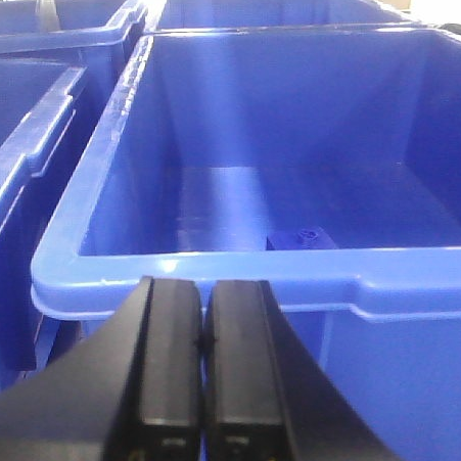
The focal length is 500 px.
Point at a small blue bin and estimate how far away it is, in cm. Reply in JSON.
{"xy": [288, 6], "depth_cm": 98.6}
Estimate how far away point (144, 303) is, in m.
0.106
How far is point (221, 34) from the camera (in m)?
0.591
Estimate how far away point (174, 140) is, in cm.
63.6
